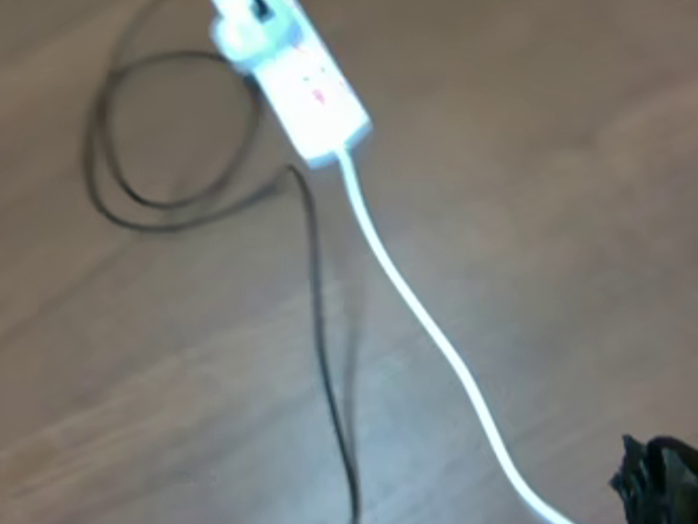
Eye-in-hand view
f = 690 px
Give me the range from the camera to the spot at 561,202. 542 millimeters
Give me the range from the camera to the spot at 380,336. 533 millimeters
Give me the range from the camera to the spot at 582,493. 482 millimeters
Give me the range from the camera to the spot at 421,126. 581 millimeters
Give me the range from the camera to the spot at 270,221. 575 millimeters
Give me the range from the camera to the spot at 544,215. 542 millimeters
